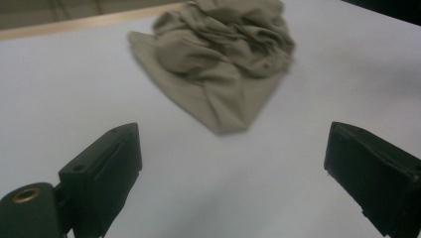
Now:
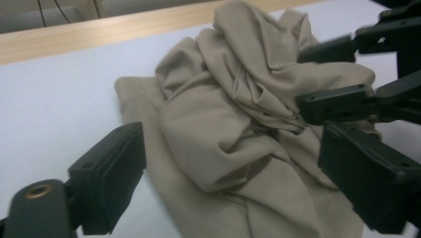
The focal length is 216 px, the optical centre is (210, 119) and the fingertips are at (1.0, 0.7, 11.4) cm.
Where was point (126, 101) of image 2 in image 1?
[135, 43]
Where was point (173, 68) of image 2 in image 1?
[162, 25]
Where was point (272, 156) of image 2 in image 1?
[219, 60]
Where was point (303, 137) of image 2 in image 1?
[238, 45]
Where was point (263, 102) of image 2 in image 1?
[211, 24]
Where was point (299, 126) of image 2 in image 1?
[235, 38]
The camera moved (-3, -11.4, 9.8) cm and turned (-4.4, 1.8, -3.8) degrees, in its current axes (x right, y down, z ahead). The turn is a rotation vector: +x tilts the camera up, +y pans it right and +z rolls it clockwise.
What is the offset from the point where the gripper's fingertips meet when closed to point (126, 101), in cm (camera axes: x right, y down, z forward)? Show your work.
Same point in image 1: (135, 43)
Lens distortion: small
Corrected for the turn = (135, 43) rotated by (4.4, -1.8, 3.8) degrees = (131, 17)
Shift in y = 17 − 101 = -84 px
Pixels from centre = 17 − 119 = -102 px
Depth = (focal length × move down − pixels from centre × move ahead) / shift = (216 × (-11.4) − (-102) × 9.8) / (-84) = (-2462.4 − (-999.6)) / (-84) = -1462.8 / (-84) = 17.4 cm
Right of the camera = (x − centre x) × depth / focal length = (126 − 210) × 17.4 / 216 = -6.8 cm
Down from the camera = (y − centre y) × depth / focal length = (101 − 119) × 17.4 / 216 = -1.4 cm
From the fingertips = (right, down, depth) − fingertips = (-6.8, -1.4, 17.4) − (1.0, 0.7, 11.4) = (-7.8, -2.1, 6.0) cm
If I closed now, would that point be between the fingertips? no
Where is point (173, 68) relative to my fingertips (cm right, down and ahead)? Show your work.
Same point in image 1: (162, 25)
Lens distortion: small
Corrected for the turn = (162, 25) rotated by (4.4, -1.8, 3.8) degrees = (160, 0)
Shift in y = 0 − 68 = -68 px
Pixels from centre = 0 − 119 = -119 px
Depth = (focal length × move down − pixels from centre × move ahead) / shift = (216 × (-11.4) − (-119) × 9.8) / (-68) = (-2462.4 − (-1166.2)) / (-68) = -1296.2 / (-68) = 19.1 cm
Right of the camera = (x − centre x) × depth / focal length = (173 − 210) × 19.1 / 216 = -3.3 cm
Down from the camera = (y − centre y) × depth / focal length = (68 − 119) × 19.1 / 216 = -4.5 cm
From the fingertips = (right, down, depth) − fingertips = (-3.3, -4.5, 19.1) − (1.0, 0.7, 11.4) = (-4.3, -5.2, 7.7) cm
If I closed now, would that point be between the fingertips? no
